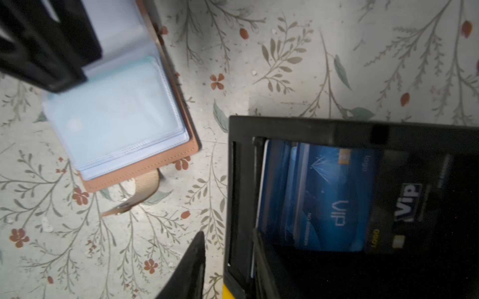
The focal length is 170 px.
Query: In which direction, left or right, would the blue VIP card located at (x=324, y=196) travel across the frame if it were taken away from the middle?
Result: right
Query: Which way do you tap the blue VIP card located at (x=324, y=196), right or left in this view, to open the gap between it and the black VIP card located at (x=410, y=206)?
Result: left
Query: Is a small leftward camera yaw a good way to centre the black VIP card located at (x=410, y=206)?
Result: no
